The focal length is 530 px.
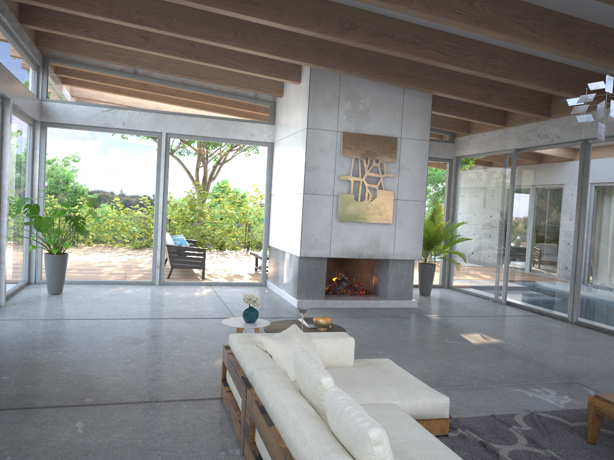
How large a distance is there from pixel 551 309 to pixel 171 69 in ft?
23.8

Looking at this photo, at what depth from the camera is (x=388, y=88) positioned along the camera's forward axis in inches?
323

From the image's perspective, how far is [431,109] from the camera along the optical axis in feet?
27.7

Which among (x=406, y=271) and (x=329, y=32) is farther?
(x=406, y=271)

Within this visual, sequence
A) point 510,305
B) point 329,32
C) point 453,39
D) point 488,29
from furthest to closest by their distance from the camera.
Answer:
point 510,305
point 453,39
point 329,32
point 488,29

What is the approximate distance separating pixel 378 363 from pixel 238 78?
20.8ft

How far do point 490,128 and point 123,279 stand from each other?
7158 mm

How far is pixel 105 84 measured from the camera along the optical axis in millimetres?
9009

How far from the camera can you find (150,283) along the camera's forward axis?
30.7 feet

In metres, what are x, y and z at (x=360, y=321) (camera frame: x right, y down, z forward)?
(0.73, 1.25, 7.20)

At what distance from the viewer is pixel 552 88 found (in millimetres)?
6949

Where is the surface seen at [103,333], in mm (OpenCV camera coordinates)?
(-2227, 1138, 5817)

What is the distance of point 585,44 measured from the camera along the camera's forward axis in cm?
564

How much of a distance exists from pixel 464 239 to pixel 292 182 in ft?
11.2

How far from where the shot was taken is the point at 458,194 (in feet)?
35.7

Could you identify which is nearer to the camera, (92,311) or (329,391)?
(329,391)

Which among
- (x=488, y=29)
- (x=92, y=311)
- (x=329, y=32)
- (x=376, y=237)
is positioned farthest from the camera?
(x=376, y=237)

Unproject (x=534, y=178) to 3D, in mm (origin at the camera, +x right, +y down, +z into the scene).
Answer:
(3809, -858, 8900)

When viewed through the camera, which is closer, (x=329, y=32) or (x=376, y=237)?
(x=329, y=32)

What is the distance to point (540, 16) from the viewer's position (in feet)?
17.9

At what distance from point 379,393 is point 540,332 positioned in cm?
456

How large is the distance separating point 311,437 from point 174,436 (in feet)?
4.86

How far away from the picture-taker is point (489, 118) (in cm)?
931
